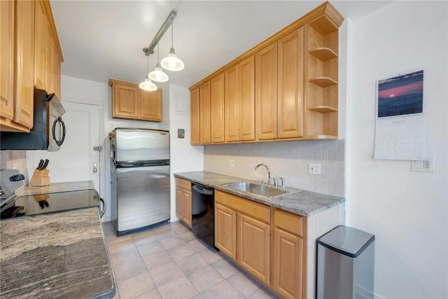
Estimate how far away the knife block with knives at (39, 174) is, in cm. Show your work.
Endpoints: (41, 159), (41, 186)
Physical span: about 31.3 cm
Span in pixels = 186 - 159 = 27 px
Focal length: about 190 px
Distance = focal length * physical span / span in pixels = 190 * 31.3 / 27 = 220.3 cm
